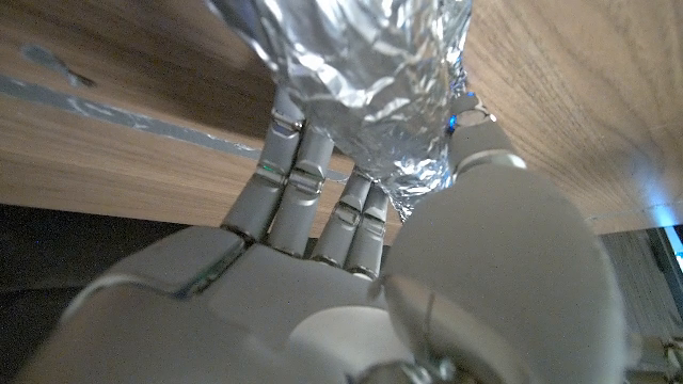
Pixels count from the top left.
Operator: Would you say the spot at pixel column 66, row 293 lies more than 30 in from where the camera is?
Robot: No.
Operator: Does the spot at pixel column 70, row 258 sit beyond the 20 in mark from the camera?
Robot: No.
Operator: what depth is the spot at pixel column 90, row 273 at
Robot: About 12.0 in from the camera.
Operator: How far would I have to move to get from the spot at pixel column 70, row 258 to the spot at pixel column 66, row 293 in a straight line?
Robot: About 1.6 in, straight-line.
